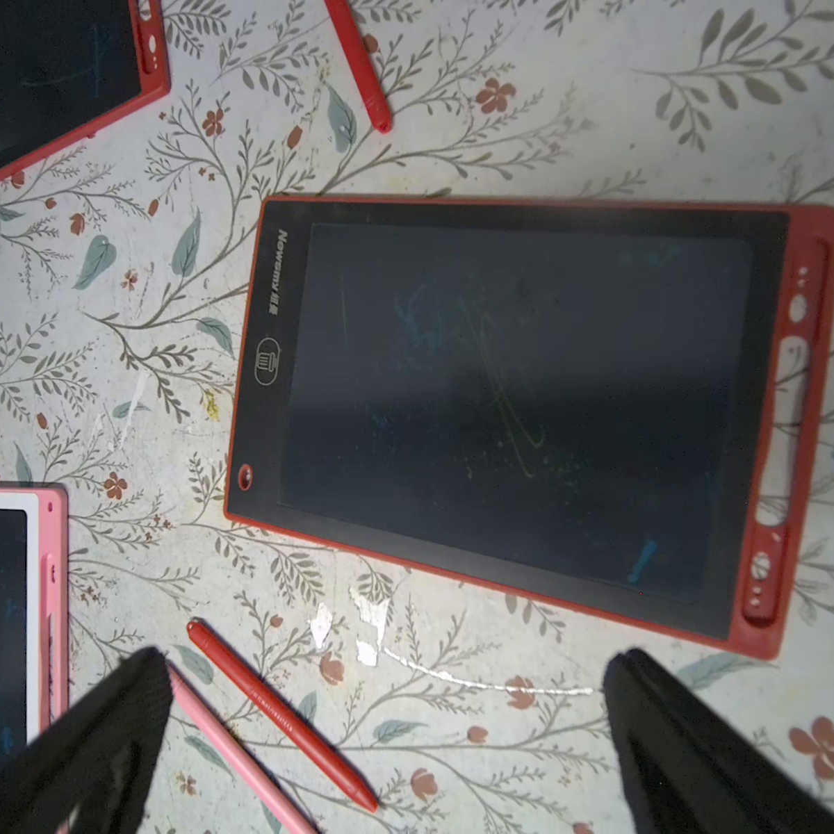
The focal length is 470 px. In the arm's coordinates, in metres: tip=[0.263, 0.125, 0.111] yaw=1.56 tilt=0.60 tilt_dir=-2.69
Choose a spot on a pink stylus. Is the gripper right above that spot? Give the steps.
Pink stylus: at (238, 750)
Going straight down, the gripper lands at: (469, 562)
Error right in the image: about -0.109 m
Error up in the image: about -0.090 m
Image right, in the arm's axes = (cos(yaw), sin(yaw)) = (cos(1.56), sin(1.56)) = (0.011, 1.000)
Image up, in the arm's axes = (-sin(yaw), cos(yaw)) = (-1.000, 0.011)
Move = error right * image right + error up * image up = -0.109 * (0.011, 1.000) + (-0.090) * (-1.000, 0.011) = (0.089, -0.110) m
Goal = tip + move = (0.263, 0.125) + (0.089, -0.110) = (0.352, 0.015) m
Distance to move = sqrt(0.089^2 + (-0.110)^2) = 0.141 m
Lined up (within 0.02 m)? 0.141 >= 0.02, so no
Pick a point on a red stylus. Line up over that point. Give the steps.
Red stylus: at (278, 714)
Going straight down, the gripper lands at: (469, 562)
Error right in the image: about -0.087 m
Error up in the image: about -0.070 m
Image right, in the arm's axes = (cos(yaw), sin(yaw)) = (cos(1.56), sin(1.56)) = (0.011, 1.000)
Image up, in the arm's axes = (-sin(yaw), cos(yaw)) = (-1.000, 0.011)
Move = error right * image right + error up * image up = -0.087 * (0.011, 1.000) + (-0.070) * (-1.000, 0.011) = (0.069, -0.088) m
Goal = tip + move = (0.263, 0.125) + (0.069, -0.088) = (0.332, 0.037) m
Distance to move = sqrt(0.069^2 + (-0.088)^2) = 0.112 m
Lined up already (within 0.02 m)? 0.112 >= 0.02, so no
